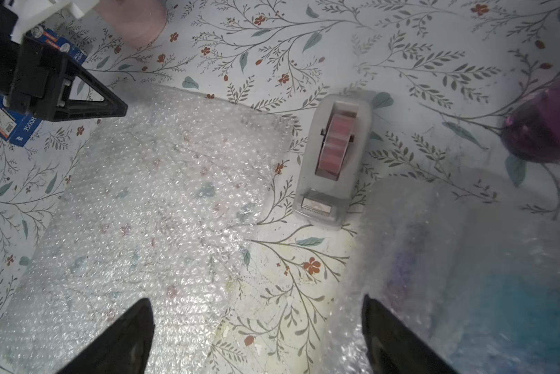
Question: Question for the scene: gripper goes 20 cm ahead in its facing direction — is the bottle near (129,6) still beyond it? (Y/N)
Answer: Y.

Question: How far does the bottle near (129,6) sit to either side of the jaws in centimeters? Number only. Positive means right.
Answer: -19.4

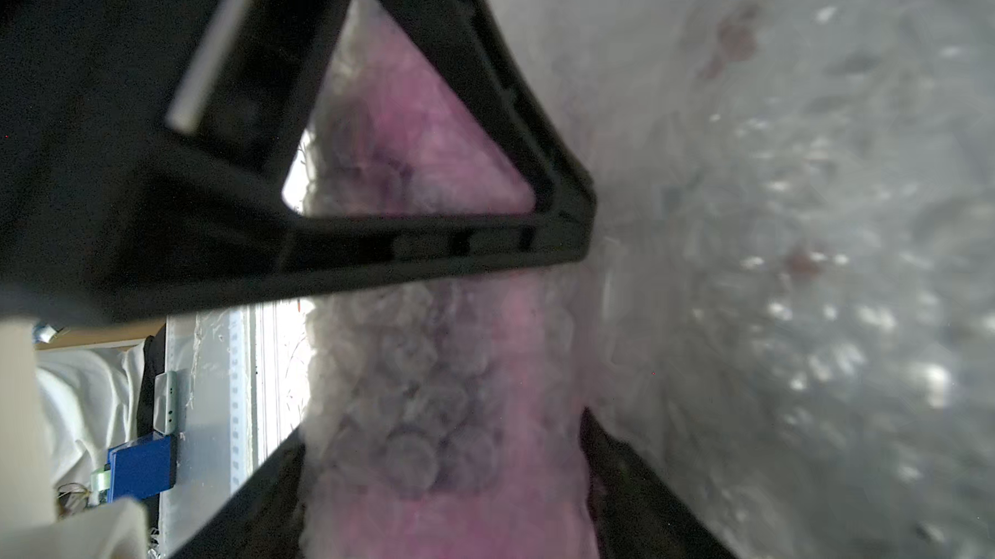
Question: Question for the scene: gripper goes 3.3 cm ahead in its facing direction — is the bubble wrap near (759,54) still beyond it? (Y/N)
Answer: N.

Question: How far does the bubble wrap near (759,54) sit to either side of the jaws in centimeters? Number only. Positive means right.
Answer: +6.0

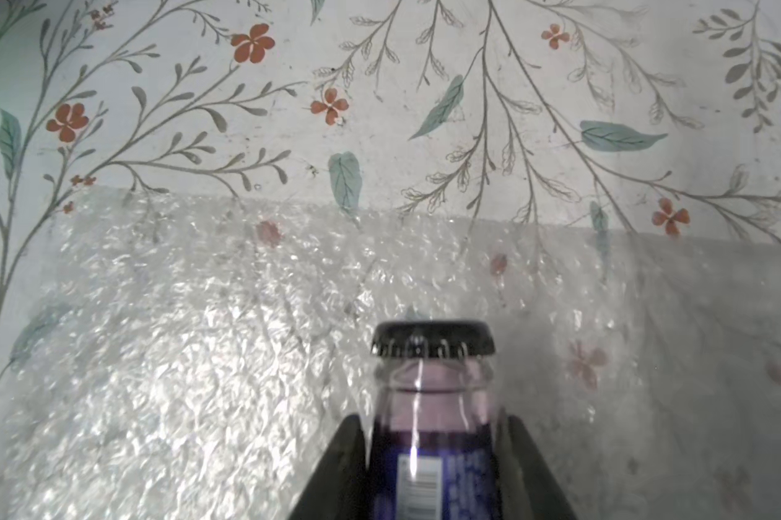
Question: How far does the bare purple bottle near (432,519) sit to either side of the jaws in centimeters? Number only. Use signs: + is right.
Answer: -0.1

